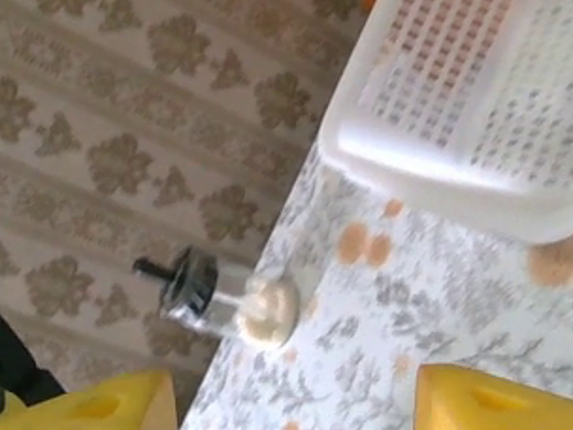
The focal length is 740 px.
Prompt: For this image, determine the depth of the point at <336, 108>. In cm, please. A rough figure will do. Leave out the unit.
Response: 54

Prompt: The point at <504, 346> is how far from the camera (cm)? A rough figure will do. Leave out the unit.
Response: 47

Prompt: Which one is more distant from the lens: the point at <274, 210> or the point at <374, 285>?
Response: point at <274, 210>

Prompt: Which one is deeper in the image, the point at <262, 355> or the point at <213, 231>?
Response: point at <213, 231>

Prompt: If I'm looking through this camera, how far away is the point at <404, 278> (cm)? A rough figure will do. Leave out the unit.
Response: 57

